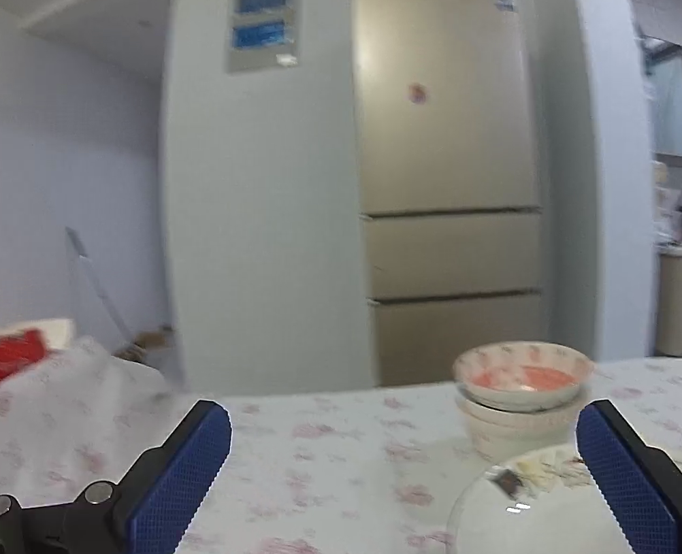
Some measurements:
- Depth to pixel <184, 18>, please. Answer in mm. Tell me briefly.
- From where the picture was taken, pixel <184, 18> is about 1646 mm away.
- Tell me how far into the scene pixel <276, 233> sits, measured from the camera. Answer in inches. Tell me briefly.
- Pixel <276, 233> has a depth from the camera of 68.8 in.
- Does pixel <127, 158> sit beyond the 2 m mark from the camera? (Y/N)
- Y
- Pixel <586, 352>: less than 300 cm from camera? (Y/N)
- Y
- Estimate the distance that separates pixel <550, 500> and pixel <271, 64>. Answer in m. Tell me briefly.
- In the real scene, pixel <550, 500> and pixel <271, 64> are separated by 1.833 m, point to point.
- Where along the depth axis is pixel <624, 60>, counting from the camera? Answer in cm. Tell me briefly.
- Pixel <624, 60> is at a depth of 107.2 cm.
